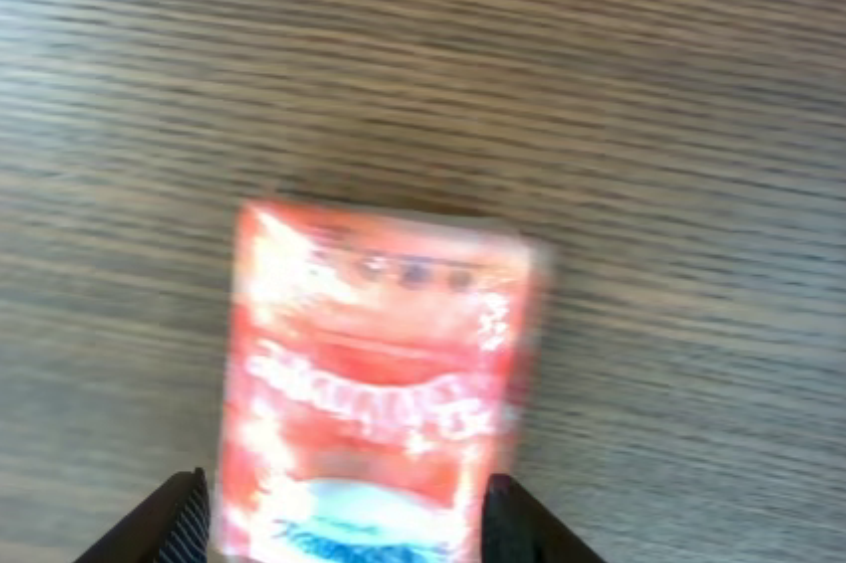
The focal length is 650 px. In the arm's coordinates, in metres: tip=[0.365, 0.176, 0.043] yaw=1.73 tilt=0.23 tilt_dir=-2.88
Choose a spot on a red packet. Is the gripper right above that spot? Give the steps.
Red packet: at (371, 398)
Spot straight below the gripper: (346, 450)
Error right in the image ≈ 0.005 m
Error up in the image ≈ 0.009 m
Image right, in the arm's axes = (cos(yaw), sin(yaw)) = (cos(1.73), sin(1.73)) = (-0.159, 0.987)
Image up, in the arm's axes = (-sin(yaw), cos(yaw)) = (-0.987, -0.159)
Move = error right * image right + error up * image up = 0.005 * (-0.159, 0.987) + 0.009 * (-0.987, -0.159) = (-0.010, 0.004) m
Target = tip + move = (0.365, 0.176) + (-0.010, 0.004) = (0.355, 0.180) m
Distance to move = sqrt((-0.010)^2 + 0.004^2) = 0.011 m
Lined up (within 0.02 m)? 0.011 < 0.02, so yes
